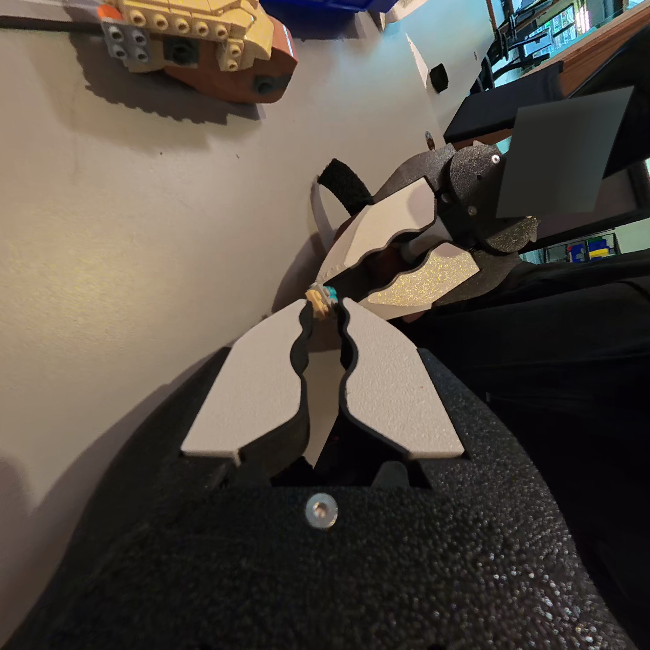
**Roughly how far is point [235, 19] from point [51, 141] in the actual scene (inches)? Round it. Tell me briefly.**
Measured point to point, point [235, 19] and point [51, 141] are 4 inches apart.

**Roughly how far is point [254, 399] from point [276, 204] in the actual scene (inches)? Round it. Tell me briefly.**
Measured point to point, point [254, 399] and point [276, 204] are 6 inches apart.

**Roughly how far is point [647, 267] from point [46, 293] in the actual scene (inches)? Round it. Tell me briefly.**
Measured point to point, point [647, 267] and point [46, 293] are 19 inches apart.

